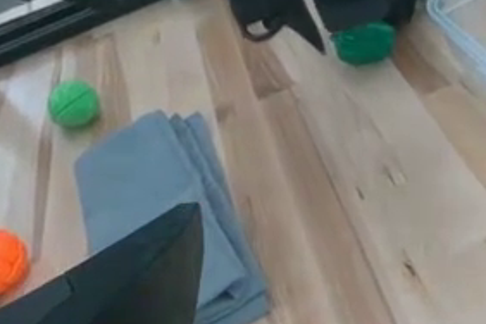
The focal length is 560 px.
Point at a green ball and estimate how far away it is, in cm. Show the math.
Position in the image: (76, 102)
Endpoints: (49, 103), (99, 103)
Size in the image = 99 − 49 = 50 px
Physical size ≈ 4.9 cm
Depth = focal length × physical size ÷ size in the image = 560 × 4.9 ÷ 50 = 54.9 cm
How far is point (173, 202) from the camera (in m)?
0.454
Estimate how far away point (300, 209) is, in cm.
43.5
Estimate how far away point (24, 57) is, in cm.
75.5
